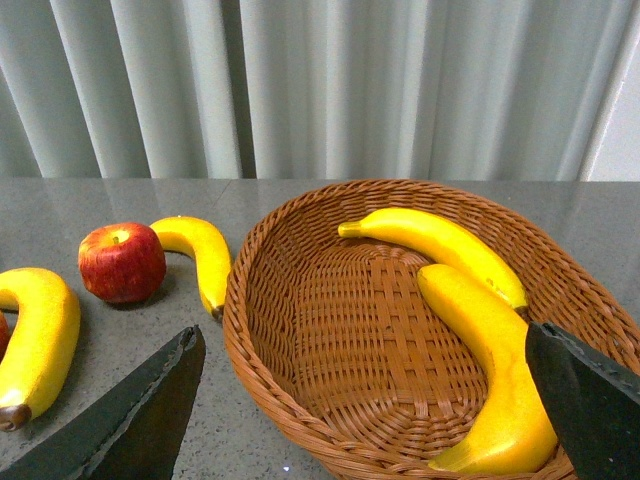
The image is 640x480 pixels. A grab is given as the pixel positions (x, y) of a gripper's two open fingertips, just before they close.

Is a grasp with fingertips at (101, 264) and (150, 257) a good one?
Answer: No

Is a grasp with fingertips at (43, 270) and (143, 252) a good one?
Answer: No

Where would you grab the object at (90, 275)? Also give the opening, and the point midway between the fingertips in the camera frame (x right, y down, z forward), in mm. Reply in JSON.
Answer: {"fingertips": [[69, 280], [175, 252]], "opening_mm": 90, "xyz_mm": [-177, 19, 358]}

